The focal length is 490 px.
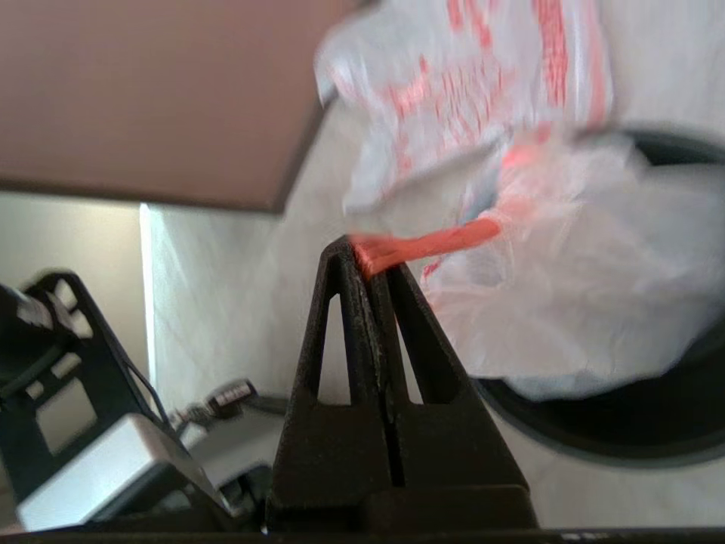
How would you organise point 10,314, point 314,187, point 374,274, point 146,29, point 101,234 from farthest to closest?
point 101,234 > point 314,187 > point 146,29 > point 10,314 > point 374,274

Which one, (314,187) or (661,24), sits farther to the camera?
(314,187)

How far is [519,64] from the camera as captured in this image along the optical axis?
625mm

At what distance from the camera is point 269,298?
97.1 centimetres

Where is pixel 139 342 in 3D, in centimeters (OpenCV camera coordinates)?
(-61.9, 19.5, 129.8)

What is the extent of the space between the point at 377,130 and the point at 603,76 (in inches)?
12.01

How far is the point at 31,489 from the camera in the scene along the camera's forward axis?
44.0 centimetres

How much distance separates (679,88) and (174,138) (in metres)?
0.656

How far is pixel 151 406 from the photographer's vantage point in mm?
483

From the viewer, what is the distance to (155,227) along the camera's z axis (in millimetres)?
1210

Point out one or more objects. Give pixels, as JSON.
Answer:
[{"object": "full trash bag", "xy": [593, 302]}]

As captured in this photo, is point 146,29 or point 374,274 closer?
point 374,274

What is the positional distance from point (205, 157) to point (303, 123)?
18.9 centimetres

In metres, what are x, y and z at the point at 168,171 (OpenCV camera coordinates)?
(-0.301, -0.154, 0.729)

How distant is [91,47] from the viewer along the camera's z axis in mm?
555

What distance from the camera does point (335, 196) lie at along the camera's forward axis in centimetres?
86.6

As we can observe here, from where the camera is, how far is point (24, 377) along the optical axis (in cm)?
47.5

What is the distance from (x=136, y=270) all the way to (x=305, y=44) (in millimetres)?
787
